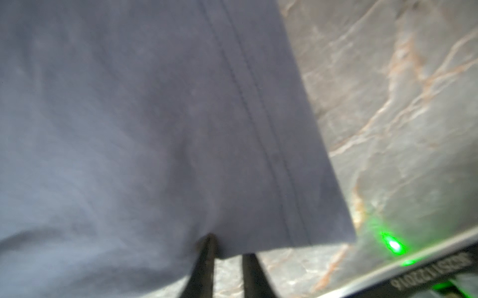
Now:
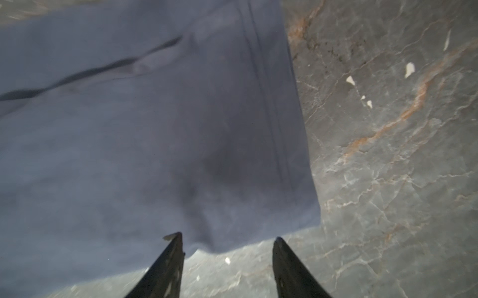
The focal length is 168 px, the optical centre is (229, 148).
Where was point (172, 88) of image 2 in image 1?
out of view
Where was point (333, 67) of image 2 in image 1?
out of view
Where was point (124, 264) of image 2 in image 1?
out of view
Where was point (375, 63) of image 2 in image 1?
out of view
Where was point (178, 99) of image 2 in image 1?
out of view
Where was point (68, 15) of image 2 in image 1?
out of view
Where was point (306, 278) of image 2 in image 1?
on the gripper
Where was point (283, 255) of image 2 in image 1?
on the gripper
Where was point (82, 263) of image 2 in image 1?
out of view
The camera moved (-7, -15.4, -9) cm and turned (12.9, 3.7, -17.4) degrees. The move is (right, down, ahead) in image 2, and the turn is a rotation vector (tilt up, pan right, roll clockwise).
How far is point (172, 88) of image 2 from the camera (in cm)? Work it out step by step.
Match in image 1: out of view, so can't triangulate
Depth: about 12.9 cm
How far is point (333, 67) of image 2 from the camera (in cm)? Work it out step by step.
Match in image 1: out of view, so can't triangulate
Depth: about 13.3 cm
